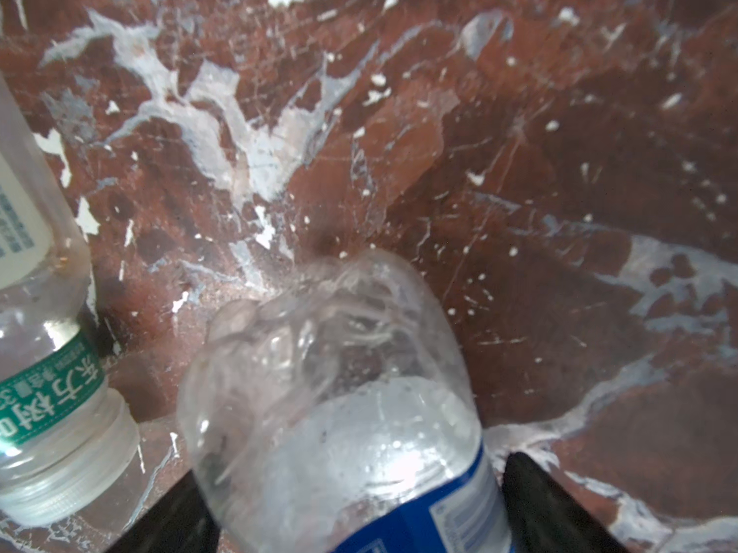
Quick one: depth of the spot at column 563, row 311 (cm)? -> Roughly 9.8 centimetres.
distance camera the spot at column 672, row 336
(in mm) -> Roughly 95 millimetres.
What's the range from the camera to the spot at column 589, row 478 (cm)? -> Roughly 11.2 centimetres.
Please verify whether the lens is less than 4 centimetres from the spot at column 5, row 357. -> No.
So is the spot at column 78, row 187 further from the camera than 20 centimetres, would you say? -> No.
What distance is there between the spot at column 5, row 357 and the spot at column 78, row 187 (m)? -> Roughly 0.053 metres.
